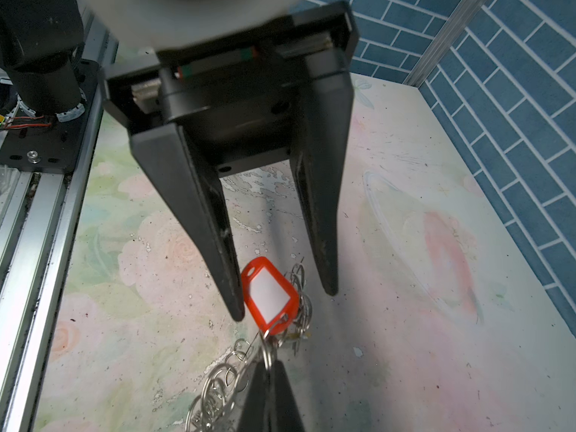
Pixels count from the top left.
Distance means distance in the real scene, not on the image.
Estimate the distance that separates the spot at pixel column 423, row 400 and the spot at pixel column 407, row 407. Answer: Around 26 millimetres.
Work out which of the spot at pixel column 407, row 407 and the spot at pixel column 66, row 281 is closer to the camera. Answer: The spot at pixel column 66, row 281 is closer.
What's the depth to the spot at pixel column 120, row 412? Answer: I'd say 195 millimetres.
